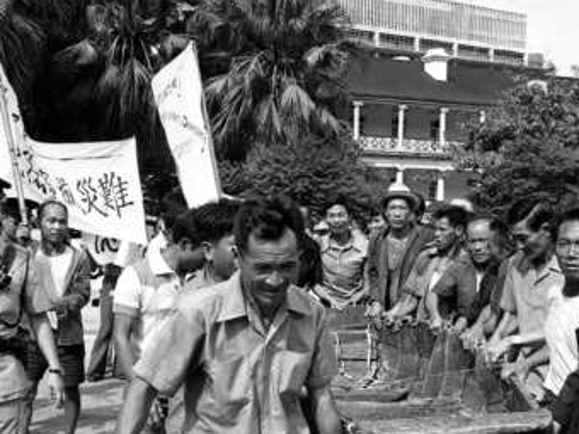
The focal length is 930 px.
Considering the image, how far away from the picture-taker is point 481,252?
6574 millimetres

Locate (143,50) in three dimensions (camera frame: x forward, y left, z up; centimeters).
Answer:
(2459, 371, 425)

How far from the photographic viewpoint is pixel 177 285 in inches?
203

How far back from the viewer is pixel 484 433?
3370mm

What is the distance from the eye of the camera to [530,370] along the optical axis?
4397 mm

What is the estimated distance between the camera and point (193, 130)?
7.86 meters

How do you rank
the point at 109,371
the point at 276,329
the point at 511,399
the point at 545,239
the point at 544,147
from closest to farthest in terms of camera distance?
the point at 276,329 < the point at 511,399 < the point at 545,239 < the point at 109,371 < the point at 544,147

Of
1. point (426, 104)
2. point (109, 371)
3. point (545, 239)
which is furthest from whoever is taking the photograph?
point (426, 104)

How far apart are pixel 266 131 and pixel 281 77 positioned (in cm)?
152

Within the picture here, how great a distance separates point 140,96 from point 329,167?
5.72 m

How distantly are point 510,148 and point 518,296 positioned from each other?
69.8 ft

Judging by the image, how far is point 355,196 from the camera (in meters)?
20.6

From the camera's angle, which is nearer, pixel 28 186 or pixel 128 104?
pixel 28 186

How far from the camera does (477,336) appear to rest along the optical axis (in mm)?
5268

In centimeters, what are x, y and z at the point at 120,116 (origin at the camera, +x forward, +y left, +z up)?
(2433, 430, 253)

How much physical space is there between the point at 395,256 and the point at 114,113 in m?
17.3

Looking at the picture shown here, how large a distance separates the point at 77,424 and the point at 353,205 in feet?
44.9

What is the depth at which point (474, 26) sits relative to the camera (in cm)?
7755

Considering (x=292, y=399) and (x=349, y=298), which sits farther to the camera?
(x=349, y=298)

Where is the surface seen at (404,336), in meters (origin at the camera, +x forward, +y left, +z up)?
(5.97, -0.75, -0.78)

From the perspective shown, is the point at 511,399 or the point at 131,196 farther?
the point at 131,196

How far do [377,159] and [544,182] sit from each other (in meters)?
19.5

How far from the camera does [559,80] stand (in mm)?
26828
